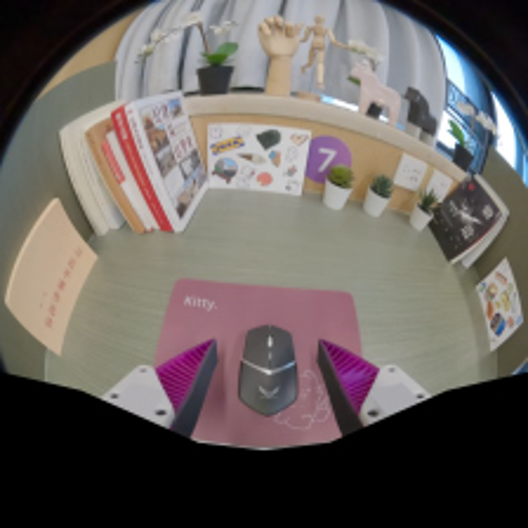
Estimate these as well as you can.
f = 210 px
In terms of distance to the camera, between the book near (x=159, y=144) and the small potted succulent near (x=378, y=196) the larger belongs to the small potted succulent.
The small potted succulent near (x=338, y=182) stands 0.091 meters high.
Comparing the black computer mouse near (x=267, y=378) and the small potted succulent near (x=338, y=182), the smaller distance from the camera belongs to the black computer mouse.
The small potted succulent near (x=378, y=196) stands 0.094 meters high.
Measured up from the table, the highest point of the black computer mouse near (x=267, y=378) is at 0.039 meters.
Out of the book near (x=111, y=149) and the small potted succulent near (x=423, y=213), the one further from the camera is the small potted succulent.
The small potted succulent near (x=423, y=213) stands 0.095 meters high.
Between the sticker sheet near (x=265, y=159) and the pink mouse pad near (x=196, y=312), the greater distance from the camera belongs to the sticker sheet.
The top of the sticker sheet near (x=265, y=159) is 0.144 meters above the table.
